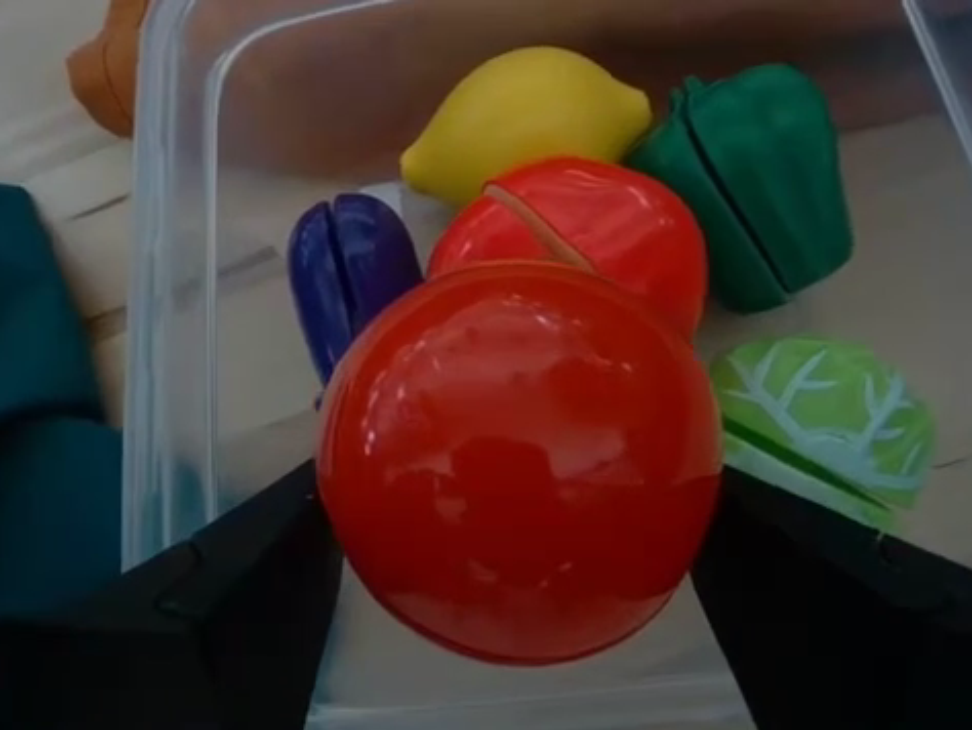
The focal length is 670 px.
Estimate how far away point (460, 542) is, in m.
0.075
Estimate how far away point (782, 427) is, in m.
0.125
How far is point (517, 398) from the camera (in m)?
0.074
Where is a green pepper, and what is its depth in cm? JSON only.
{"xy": [755, 175], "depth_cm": 14.3}
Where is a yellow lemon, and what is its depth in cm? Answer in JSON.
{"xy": [523, 117], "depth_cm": 15.4}
